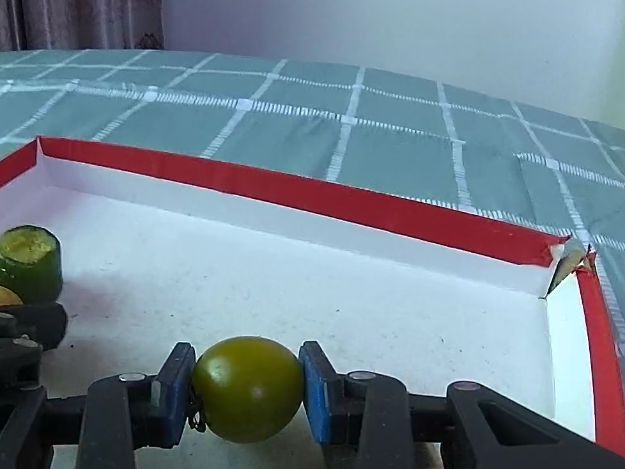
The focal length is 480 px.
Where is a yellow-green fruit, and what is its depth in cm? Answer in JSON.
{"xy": [249, 384], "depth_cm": 11.6}
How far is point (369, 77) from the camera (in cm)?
48.2
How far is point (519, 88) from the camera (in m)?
0.826
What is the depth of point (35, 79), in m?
0.476
